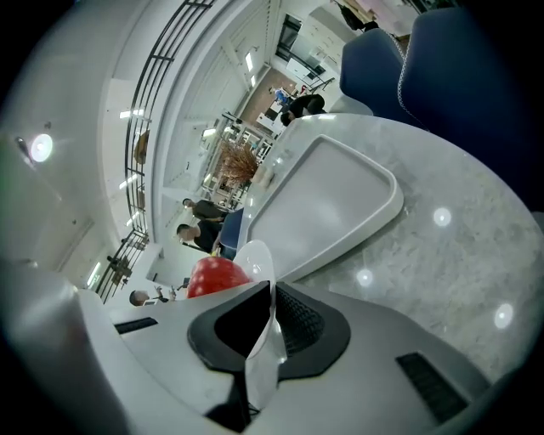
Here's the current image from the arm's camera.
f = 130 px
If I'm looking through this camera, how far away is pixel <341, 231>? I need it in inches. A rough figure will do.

6 in.

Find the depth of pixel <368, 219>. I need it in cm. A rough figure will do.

11 cm.

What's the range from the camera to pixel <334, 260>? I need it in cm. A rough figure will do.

17 cm.

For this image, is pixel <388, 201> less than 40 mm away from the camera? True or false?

False.

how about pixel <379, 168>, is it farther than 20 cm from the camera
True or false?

False.

